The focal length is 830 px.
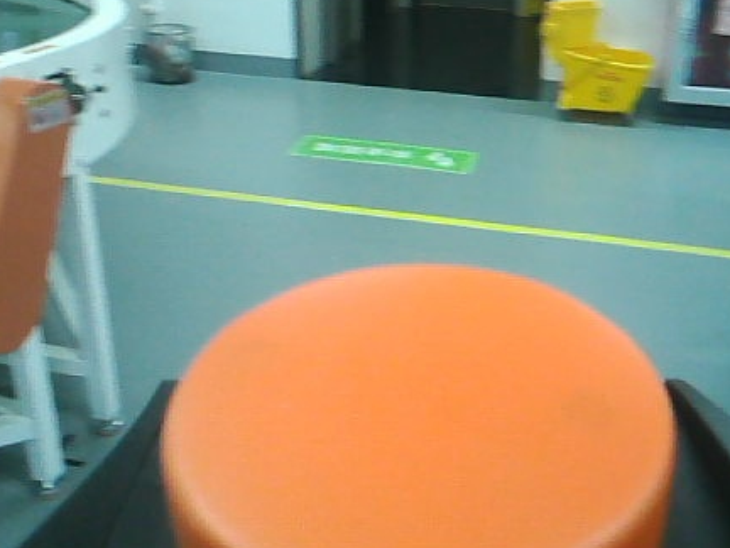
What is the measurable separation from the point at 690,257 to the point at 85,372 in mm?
1799

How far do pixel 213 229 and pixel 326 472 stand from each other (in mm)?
2779

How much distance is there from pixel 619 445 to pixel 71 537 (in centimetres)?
5.3

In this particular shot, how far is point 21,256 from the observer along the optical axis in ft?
4.484

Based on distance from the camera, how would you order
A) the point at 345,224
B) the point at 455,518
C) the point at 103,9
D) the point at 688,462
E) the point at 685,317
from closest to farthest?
the point at 455,518 → the point at 688,462 → the point at 103,9 → the point at 685,317 → the point at 345,224

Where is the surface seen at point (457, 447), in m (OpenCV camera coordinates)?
(0.008, 0.015, 0.073)

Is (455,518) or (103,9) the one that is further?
(103,9)

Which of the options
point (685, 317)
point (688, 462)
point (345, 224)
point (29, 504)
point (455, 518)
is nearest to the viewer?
point (455, 518)

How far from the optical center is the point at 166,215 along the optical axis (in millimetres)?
2904

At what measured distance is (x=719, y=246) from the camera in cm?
266.6

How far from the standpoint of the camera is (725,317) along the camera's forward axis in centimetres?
225.8

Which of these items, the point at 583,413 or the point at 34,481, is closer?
the point at 583,413

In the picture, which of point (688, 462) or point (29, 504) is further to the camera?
point (29, 504)

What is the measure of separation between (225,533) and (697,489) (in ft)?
0.179

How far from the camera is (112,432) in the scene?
6.045ft

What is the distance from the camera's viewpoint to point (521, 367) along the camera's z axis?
81 millimetres

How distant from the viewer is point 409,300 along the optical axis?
89mm

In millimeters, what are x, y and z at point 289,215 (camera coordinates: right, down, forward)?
(-258, -202, 2894)

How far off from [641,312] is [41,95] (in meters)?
1.632

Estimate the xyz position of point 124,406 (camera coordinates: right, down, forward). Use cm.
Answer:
(-53.5, 29.4, 194.5)

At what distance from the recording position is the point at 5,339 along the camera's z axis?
137.6 centimetres

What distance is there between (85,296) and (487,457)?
1.748m

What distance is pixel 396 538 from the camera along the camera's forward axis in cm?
6.7
